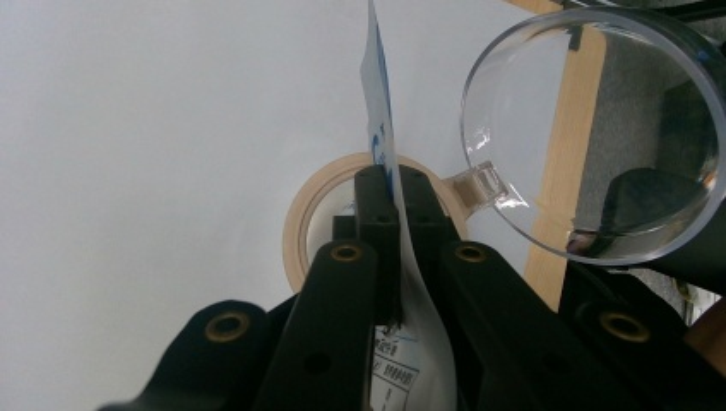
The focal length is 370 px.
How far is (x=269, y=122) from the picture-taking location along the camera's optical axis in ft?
0.82

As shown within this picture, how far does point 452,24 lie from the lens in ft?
0.94

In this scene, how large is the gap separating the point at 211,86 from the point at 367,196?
0.20 meters

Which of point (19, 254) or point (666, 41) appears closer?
point (666, 41)

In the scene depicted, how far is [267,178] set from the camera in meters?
0.24

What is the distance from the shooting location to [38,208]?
0.22 metres

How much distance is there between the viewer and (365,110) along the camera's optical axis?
0.864 feet

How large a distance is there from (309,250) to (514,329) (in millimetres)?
106

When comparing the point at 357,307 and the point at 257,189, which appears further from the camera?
the point at 257,189

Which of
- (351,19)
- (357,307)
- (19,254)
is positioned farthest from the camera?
(351,19)

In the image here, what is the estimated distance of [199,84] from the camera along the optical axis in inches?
9.74

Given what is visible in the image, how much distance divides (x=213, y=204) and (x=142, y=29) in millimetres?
129

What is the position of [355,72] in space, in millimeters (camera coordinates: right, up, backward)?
(-6, 96, -266)

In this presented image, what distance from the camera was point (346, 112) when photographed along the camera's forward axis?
261mm

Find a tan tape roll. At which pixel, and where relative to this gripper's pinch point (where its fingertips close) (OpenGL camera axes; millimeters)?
(303, 220), offset (-29, -10, -45)

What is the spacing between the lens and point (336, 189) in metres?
0.16

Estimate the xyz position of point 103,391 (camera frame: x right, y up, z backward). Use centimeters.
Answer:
(-14.9, -10.6, -21.1)

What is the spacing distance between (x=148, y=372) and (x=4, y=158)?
155 mm
